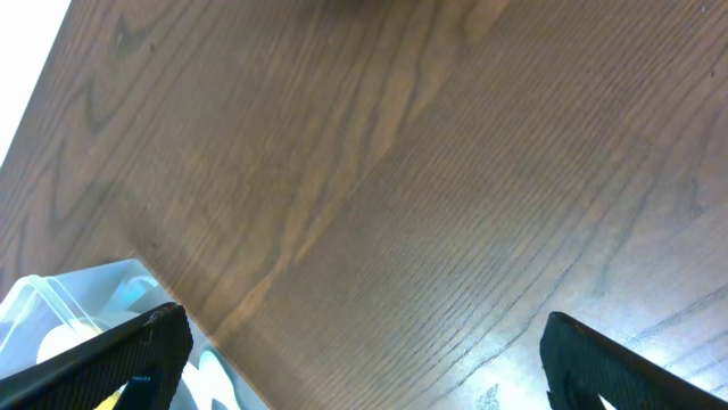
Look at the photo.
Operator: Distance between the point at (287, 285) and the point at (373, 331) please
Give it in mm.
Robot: 86
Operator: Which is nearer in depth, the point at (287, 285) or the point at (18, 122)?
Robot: point at (287, 285)
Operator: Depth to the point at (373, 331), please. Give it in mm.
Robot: 308
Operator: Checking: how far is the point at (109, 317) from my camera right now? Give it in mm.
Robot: 309
